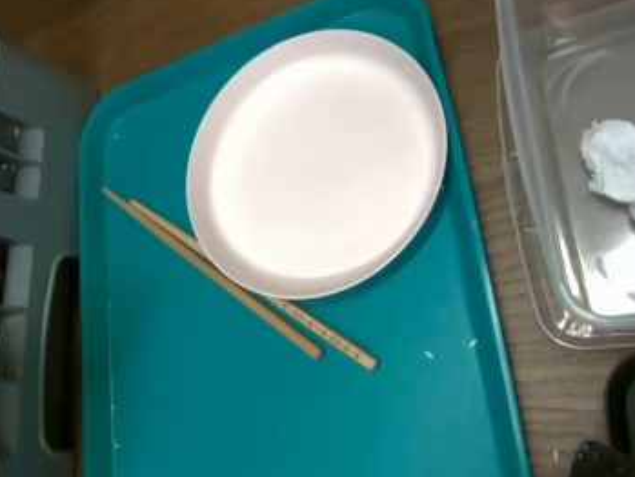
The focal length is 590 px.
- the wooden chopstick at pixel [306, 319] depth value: 0.385 m.
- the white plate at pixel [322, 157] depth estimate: 0.406 m.
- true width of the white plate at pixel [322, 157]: 0.185 m.
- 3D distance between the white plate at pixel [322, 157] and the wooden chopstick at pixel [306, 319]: 0.111 m.
